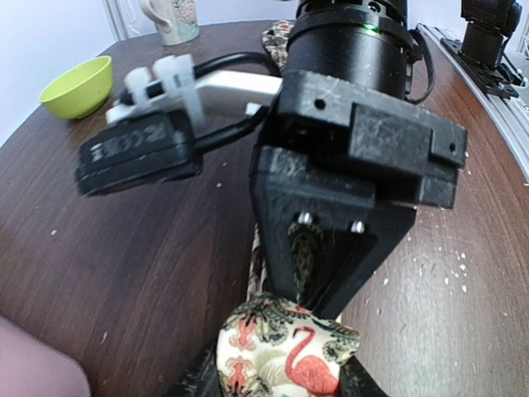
With respect to the gripper tips, the lateral displacement of the green bowl located at (76, 94) is 0.234 m to the left.
The horizontal and vertical correction to target the fabric located at (276, 351) is 0.001 m to the right and 0.017 m up.
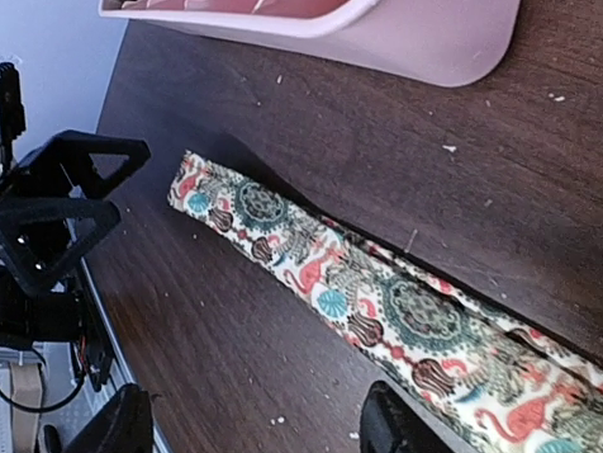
With respect to the gripper tips, the lateral displacement of the fabric located at (549, 415) is 0.092 m to the right.
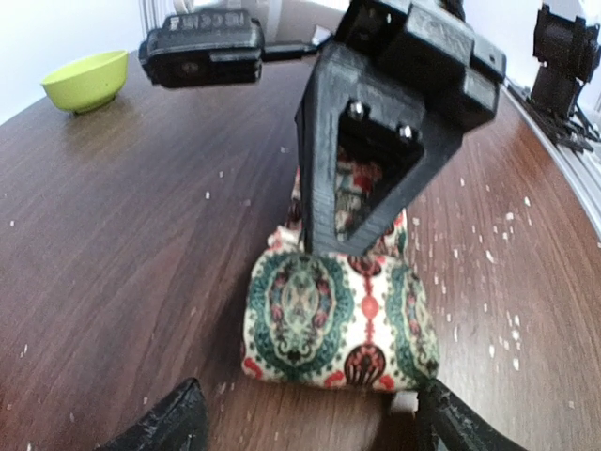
With respect to the gripper tips, the lateral displacement of the fabric located at (336, 319) is 0.007 m to the right.
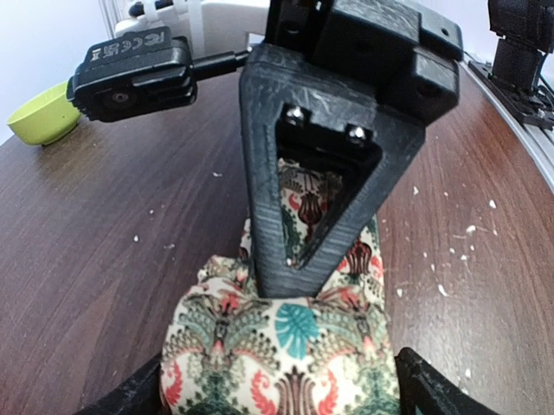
With respect to the gripper tips, the lateral displacement of the fabric located at (243, 354) is 0.011 m to the left.
